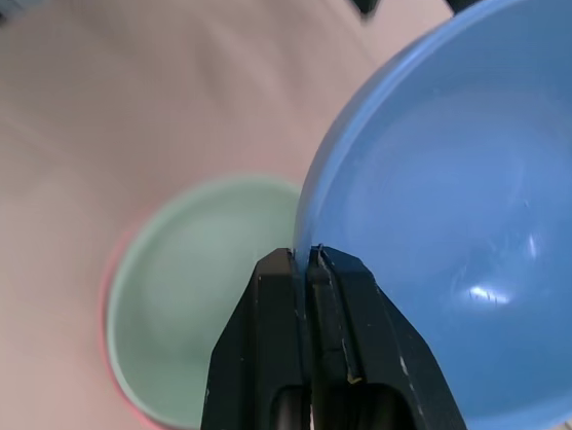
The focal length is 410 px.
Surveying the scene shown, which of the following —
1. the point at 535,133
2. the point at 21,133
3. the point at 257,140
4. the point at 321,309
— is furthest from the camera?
the point at 257,140

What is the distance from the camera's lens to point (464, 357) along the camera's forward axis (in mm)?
144

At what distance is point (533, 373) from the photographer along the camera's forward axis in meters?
0.144

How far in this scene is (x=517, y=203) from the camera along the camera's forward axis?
14.7cm

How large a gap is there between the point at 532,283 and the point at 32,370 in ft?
0.757

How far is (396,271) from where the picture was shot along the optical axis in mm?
141

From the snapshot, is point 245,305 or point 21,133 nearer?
point 245,305

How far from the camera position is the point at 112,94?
252mm

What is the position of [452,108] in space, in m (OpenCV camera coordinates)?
(0.050, -0.032, 0.124)

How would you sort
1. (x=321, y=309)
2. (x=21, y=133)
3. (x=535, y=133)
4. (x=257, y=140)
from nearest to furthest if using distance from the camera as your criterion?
(x=321, y=309) < (x=535, y=133) < (x=21, y=133) < (x=257, y=140)

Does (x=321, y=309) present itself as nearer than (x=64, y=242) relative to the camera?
Yes

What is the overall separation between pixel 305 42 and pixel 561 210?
285 mm

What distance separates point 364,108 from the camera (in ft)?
0.263

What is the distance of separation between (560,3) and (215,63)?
25.4 centimetres

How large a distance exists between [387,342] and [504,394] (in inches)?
4.04

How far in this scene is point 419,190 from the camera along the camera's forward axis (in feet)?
0.441

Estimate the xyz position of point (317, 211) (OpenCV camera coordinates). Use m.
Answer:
(0.007, -0.001, 0.086)

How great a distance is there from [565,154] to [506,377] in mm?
79

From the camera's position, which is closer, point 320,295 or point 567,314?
point 320,295

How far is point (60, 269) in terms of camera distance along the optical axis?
21.3 centimetres

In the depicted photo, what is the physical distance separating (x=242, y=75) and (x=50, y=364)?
0.782 feet

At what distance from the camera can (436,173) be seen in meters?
0.134

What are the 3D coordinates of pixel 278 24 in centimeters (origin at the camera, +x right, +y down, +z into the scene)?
(-0.6, -16.8, 35.6)
